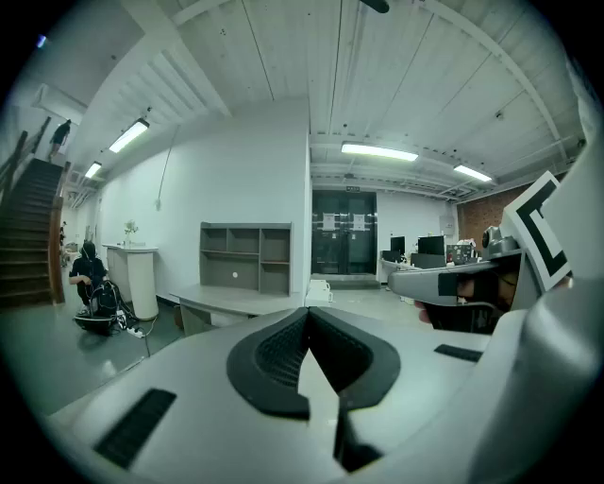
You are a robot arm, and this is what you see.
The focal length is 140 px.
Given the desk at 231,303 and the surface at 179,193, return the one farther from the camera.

surface at 179,193

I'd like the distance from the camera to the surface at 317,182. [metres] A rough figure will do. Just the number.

3.31

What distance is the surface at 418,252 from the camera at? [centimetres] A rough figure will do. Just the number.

215

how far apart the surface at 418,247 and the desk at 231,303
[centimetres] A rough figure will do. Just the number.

287

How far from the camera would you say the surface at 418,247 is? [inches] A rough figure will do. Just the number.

85

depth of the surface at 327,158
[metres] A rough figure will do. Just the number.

2.57

